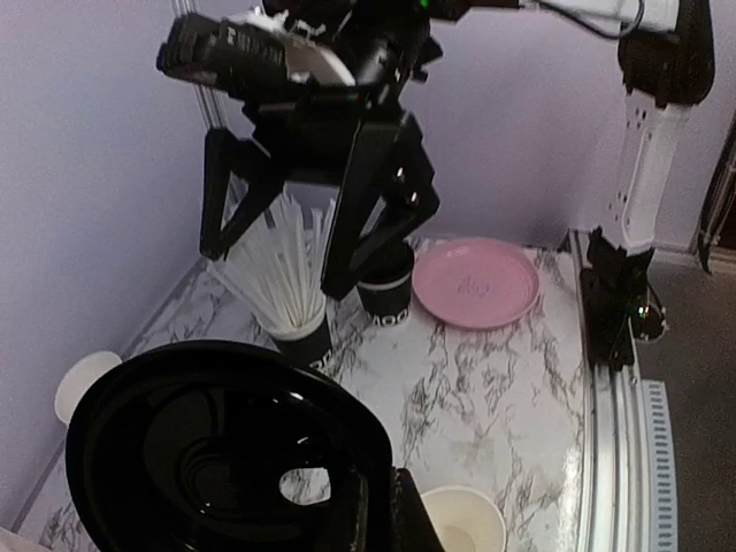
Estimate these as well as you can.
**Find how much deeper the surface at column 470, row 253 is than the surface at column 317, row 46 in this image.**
around 48.5 cm

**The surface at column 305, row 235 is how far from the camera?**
around 45.1 cm

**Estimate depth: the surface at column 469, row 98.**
around 58.7 cm

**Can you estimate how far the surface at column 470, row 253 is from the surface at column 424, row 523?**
around 60.9 cm

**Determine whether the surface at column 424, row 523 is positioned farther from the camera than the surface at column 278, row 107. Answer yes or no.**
no

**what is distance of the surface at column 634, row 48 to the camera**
around 28.1 cm

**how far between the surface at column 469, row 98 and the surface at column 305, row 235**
around 37.4 cm

